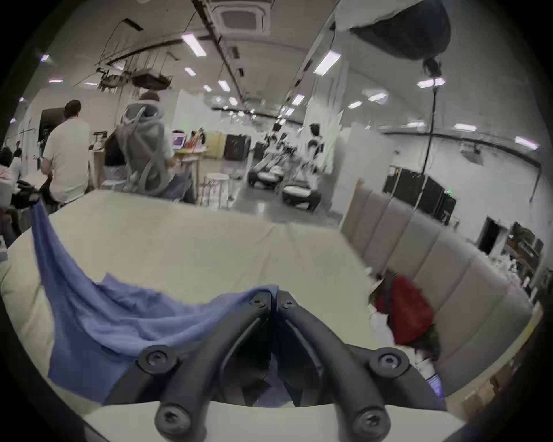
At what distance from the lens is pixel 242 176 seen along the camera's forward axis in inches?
169.79

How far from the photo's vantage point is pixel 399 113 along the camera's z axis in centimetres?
488.8

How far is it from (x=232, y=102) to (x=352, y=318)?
8.492m

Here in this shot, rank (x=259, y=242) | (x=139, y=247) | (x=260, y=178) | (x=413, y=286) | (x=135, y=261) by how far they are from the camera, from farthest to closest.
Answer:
1. (x=260, y=178)
2. (x=259, y=242)
3. (x=139, y=247)
4. (x=135, y=261)
5. (x=413, y=286)

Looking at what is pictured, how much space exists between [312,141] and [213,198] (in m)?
1.869

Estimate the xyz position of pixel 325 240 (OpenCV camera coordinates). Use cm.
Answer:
(27.4, 10.8, 89.8)

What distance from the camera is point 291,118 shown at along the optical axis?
6397mm

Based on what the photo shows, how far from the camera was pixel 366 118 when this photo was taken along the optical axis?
5.485 metres

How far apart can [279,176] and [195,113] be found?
5205mm

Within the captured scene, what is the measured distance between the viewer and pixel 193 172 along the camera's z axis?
1.511 m

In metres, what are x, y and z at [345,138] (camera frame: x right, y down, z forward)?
(1.305, -1.572, 2.699)

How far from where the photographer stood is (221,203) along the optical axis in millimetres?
2413

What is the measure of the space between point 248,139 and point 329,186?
487.7cm

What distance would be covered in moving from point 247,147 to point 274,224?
6604 millimetres

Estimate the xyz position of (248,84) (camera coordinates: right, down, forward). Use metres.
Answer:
(-1.258, -6.175, 5.643)

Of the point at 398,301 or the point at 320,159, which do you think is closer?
the point at 398,301

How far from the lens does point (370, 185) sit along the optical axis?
2741mm

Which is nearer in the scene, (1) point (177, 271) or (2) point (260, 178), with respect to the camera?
(1) point (177, 271)

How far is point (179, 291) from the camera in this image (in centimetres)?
39.2

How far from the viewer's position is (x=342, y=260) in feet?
2.434

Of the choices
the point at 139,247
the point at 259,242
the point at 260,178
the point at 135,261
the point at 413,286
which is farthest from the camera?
the point at 260,178

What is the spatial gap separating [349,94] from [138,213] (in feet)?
24.191
